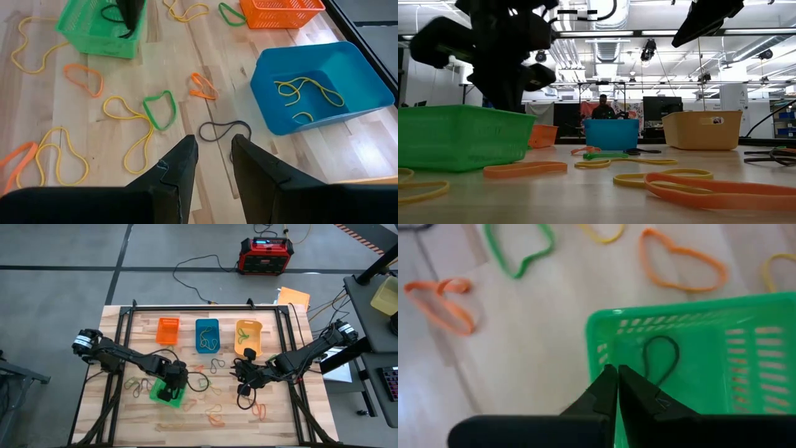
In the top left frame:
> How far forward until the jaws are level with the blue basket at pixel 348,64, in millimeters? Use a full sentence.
The forward distance from the fingertips along the approach axis to the blue basket at pixel 348,64 is 261 mm.
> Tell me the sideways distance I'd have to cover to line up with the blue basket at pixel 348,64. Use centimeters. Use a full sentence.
Measured left/right from the fingertips, the blue basket at pixel 348,64 sits 25.2 cm right.
